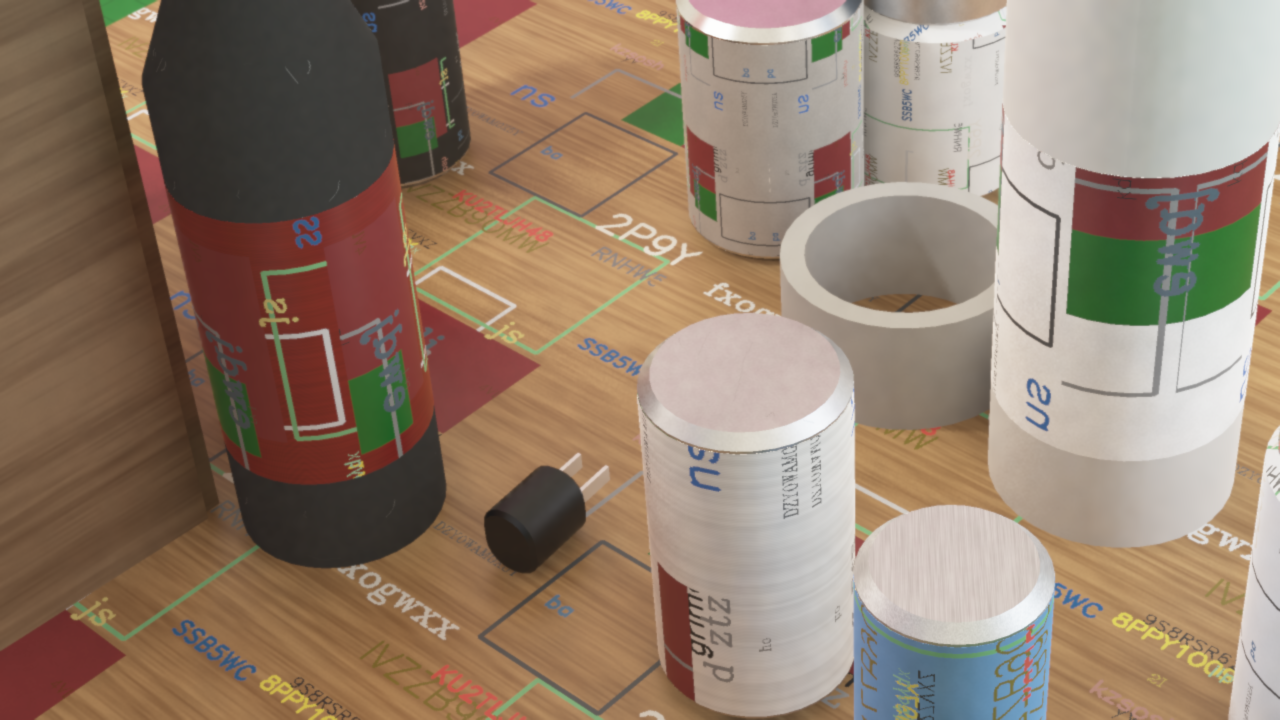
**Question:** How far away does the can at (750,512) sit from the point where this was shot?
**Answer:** 68.1cm

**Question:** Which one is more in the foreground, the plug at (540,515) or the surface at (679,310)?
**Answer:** the plug at (540,515)

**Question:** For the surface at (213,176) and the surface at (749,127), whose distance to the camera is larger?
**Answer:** the surface at (749,127)

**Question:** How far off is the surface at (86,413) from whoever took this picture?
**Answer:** 77.3cm

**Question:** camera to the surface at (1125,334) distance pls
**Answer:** 73.6cm

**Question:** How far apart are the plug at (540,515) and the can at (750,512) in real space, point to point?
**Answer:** 12.9cm

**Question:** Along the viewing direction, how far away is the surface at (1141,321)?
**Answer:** 73.2cm

